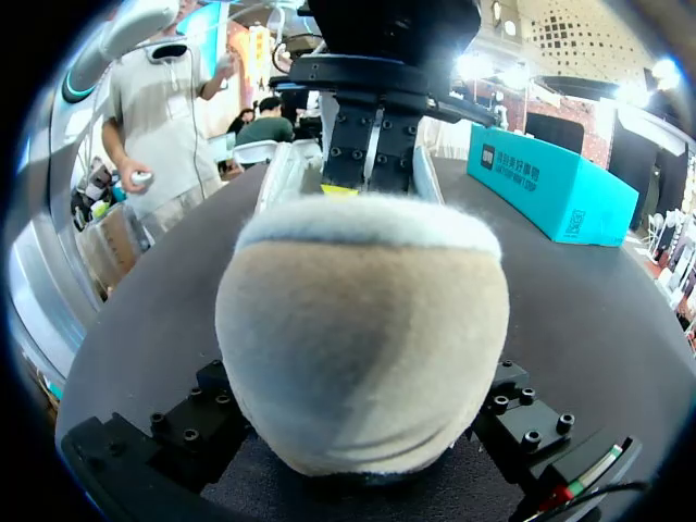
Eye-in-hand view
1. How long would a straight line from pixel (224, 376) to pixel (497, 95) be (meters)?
4.725
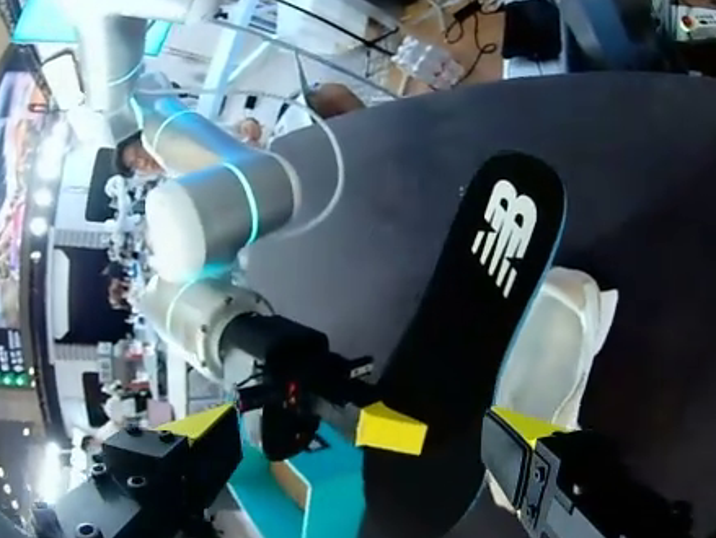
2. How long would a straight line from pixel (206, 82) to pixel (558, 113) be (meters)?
2.425
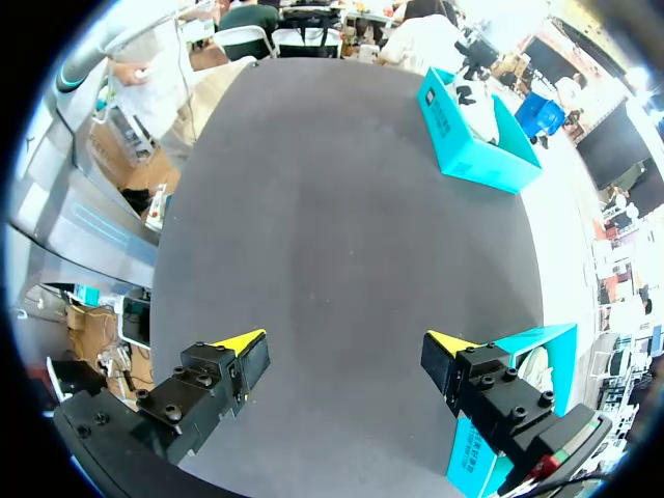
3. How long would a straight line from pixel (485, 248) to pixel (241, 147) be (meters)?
0.624
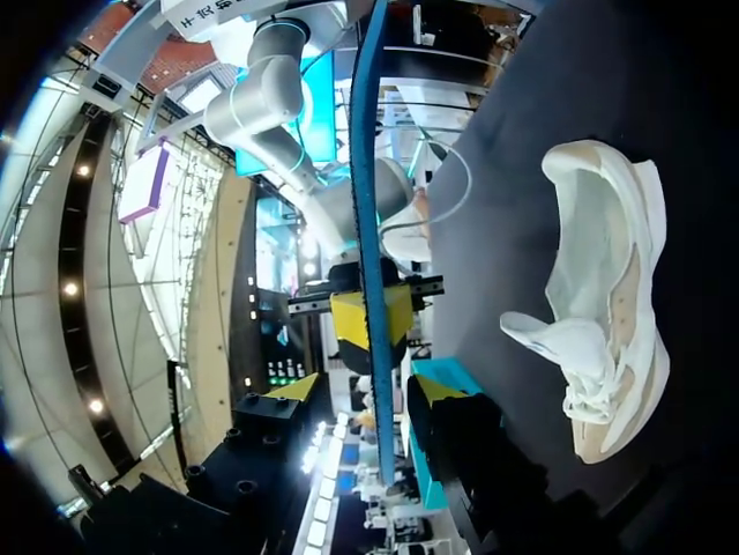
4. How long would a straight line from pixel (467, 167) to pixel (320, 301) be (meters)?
0.538
